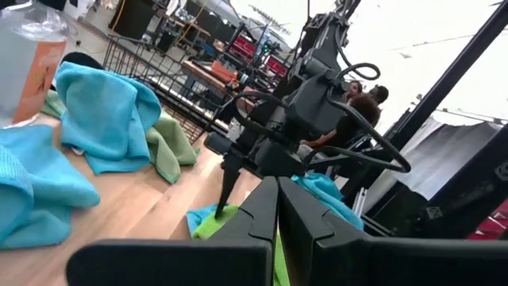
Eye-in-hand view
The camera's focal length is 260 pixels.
Vertical direction in the photo, the sky-blue fuzzy microfiber towel at pixel column 112, row 103 to the green towel at pixel column 203, row 229: down.
On the horizontal axis of the image, the green towel at pixel column 203, row 229 is positioned relative to the gripper on the left.
Increasing the gripper's distance from the sky-blue fuzzy microfiber towel at pixel column 112, row 103 requires a lateral move to the right.
